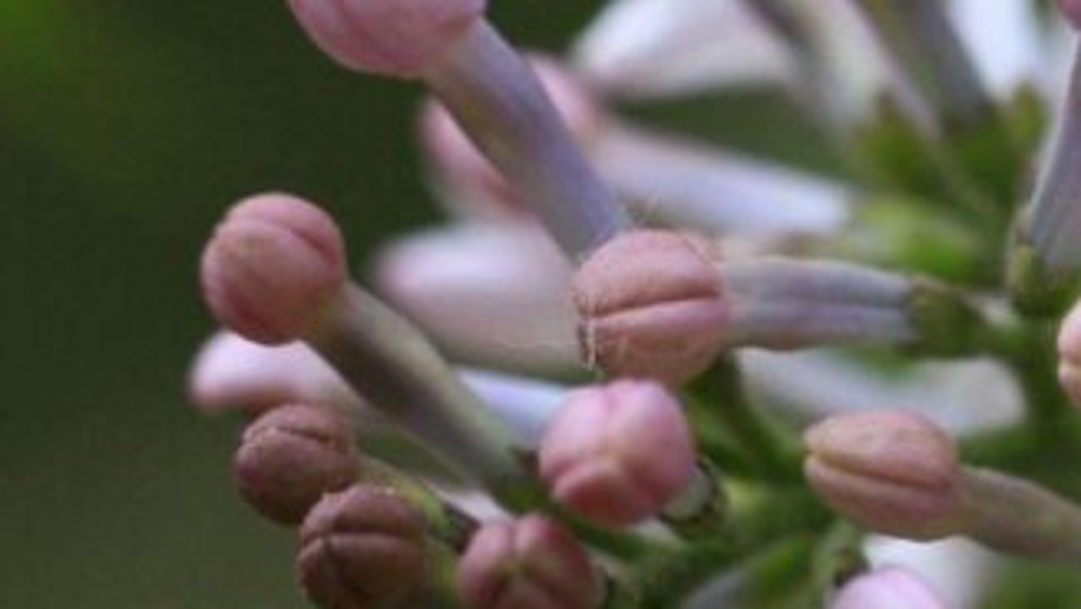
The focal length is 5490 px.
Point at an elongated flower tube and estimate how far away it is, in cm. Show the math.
Position in the image: (738, 306)
Edge pixels: (580, 306), (970, 309)
Size in pixels = sqrt((970 - 580)**2 + (309 - 306)**2) = 390 px
Real size ~ 1.2 cm
Distance from the camera = focal length * real size / size in pixels = 5490 * 1.2 / 390 = 16.9 cm
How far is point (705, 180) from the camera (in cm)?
22.5
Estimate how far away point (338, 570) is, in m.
0.17
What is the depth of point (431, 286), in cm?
22.1
